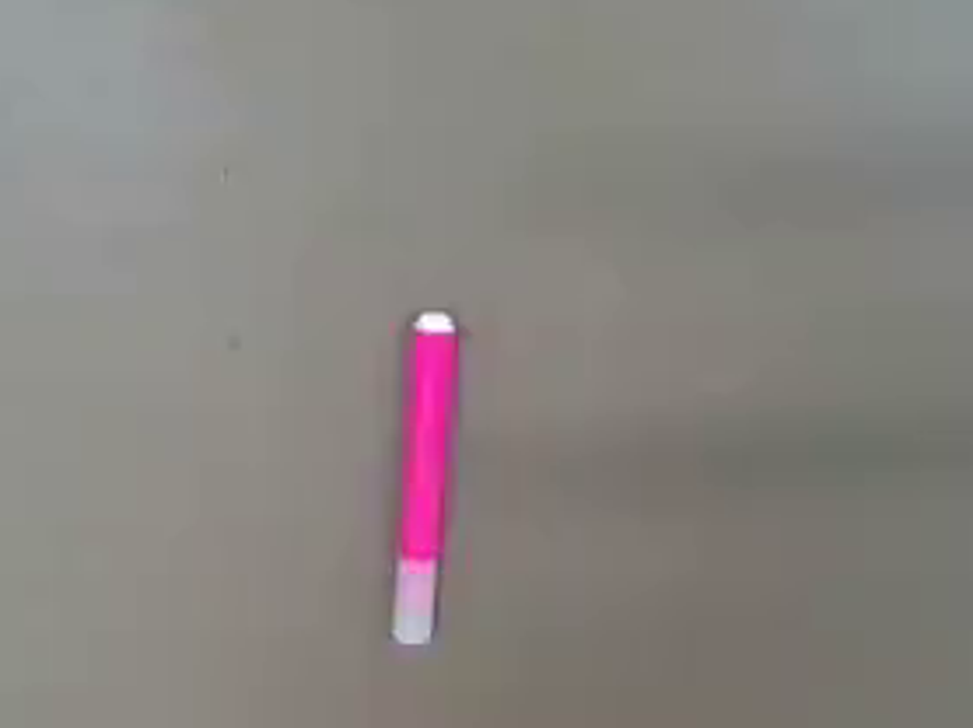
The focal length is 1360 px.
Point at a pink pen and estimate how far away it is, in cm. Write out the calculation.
Pixel: (425, 474)
Endpoints: (415, 646), (434, 314)
Apparent size = sqrt((434 - 415)^2 + (646 - 314)^2) = 333 px
Physical size ≈ 13.4 cm
Distance from the camera = focal length * physical size / apparent size = 1360 * 13.4 / 333 = 54.7 cm
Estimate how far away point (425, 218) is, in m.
0.511
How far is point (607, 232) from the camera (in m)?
0.514
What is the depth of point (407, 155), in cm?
50.4
